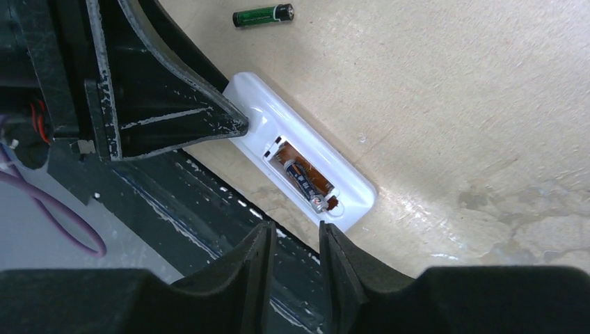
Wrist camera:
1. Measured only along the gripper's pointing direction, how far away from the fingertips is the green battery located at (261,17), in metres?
Something like 0.130 m.
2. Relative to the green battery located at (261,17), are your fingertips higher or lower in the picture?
The fingertips are lower in the picture.
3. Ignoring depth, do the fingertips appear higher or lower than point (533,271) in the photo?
The fingertips are higher in the photo.
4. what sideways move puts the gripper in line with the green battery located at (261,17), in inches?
Approximately 0.9 in left.
